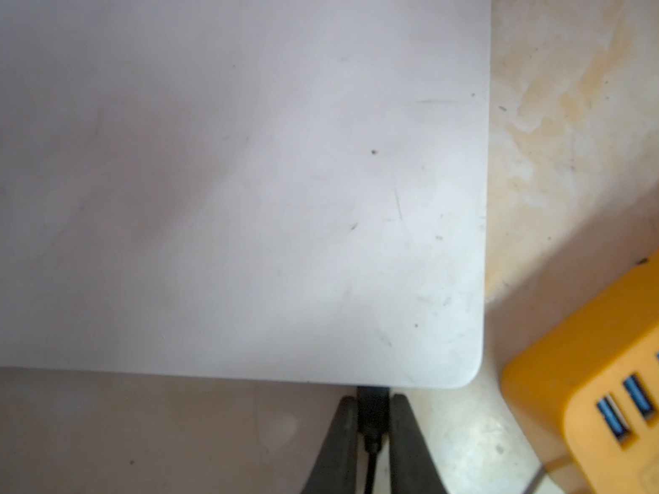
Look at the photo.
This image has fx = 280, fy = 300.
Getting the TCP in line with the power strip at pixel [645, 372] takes 75 millimeters right and 25 millimeters up.
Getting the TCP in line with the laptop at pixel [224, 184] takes 46 millimeters left and 65 millimeters up.
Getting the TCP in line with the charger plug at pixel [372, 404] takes 1 millimeter right and 5 millimeters up.
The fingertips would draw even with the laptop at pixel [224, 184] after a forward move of 26 millimeters.
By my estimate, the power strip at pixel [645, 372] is 77 millimeters from the camera.
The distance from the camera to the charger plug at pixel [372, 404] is 91 millimeters.
